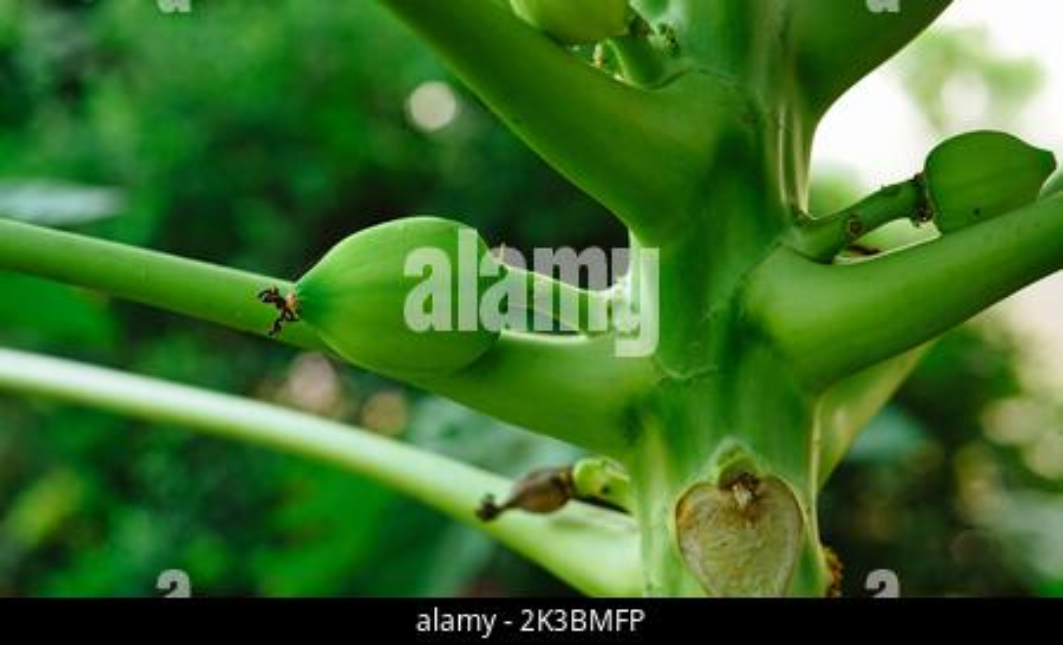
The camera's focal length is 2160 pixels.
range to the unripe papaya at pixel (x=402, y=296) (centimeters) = 55.7
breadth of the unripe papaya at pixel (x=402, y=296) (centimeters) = 4.0
